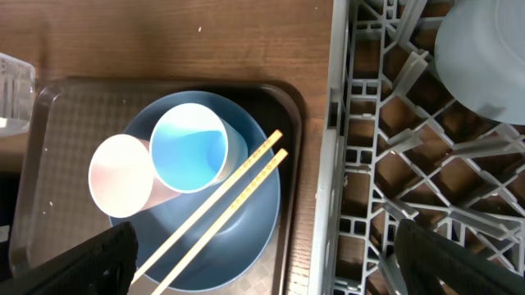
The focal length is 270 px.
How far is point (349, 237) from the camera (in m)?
0.262
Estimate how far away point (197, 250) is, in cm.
24.6
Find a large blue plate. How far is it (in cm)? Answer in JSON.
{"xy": [228, 255], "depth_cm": 28.3}
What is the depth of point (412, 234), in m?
0.086
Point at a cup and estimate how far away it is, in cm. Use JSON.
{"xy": [198, 147], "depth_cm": 28.8}
